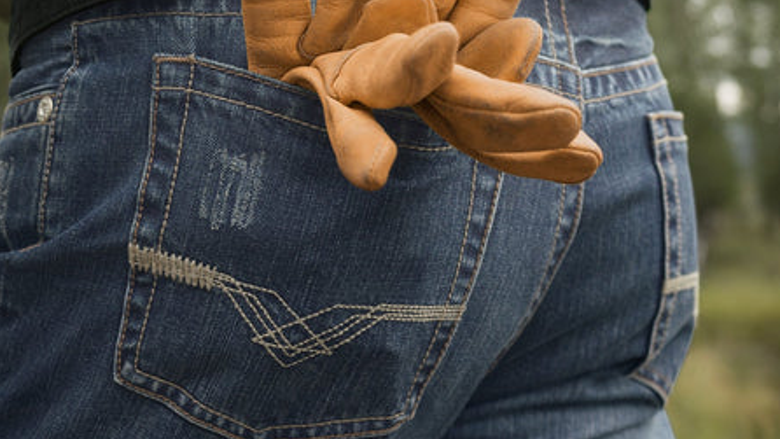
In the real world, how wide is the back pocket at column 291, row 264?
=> roughly 6.8 inches
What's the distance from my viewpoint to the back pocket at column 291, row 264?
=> roughly 23.4 inches
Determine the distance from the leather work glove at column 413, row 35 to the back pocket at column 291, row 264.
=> roughly 4.7 inches
